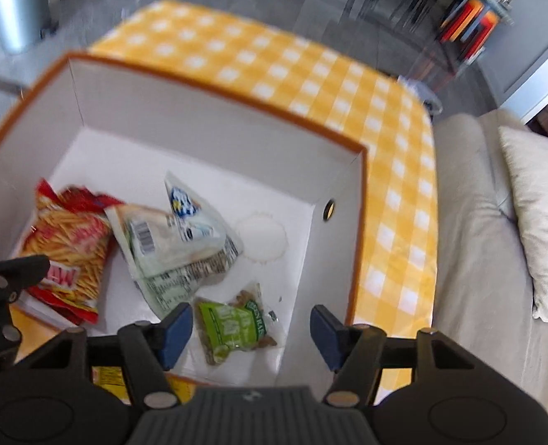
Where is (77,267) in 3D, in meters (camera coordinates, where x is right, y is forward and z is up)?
(-0.141, 0.190, -0.031)

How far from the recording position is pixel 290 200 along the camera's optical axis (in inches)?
13.29

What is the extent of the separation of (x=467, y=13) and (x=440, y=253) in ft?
7.357

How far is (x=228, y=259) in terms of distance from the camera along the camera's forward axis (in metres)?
0.250

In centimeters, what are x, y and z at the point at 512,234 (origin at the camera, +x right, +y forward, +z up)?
(48.2, 48.9, -1.6)

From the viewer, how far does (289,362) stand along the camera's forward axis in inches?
9.73

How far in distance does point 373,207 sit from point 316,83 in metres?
0.217

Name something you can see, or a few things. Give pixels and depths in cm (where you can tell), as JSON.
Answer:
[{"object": "yellow checked tablecloth", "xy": [340, 79], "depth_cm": 47.4}, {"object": "white cardboard box", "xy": [191, 133], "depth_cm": 28.0}, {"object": "cream cushion", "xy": [547, 224]}, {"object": "grey bin", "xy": [15, 8]}]

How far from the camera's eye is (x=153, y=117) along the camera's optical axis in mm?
270

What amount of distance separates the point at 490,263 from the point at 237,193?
1.502 feet

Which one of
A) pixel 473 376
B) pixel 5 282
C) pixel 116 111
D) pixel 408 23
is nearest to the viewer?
pixel 473 376

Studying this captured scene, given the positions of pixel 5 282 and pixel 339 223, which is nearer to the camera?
pixel 5 282

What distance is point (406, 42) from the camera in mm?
1728

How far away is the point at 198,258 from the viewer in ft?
0.744

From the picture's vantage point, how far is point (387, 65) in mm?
1440

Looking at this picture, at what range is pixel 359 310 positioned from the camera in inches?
12.18

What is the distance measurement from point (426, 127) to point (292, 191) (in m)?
0.349

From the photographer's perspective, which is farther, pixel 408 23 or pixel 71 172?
pixel 408 23
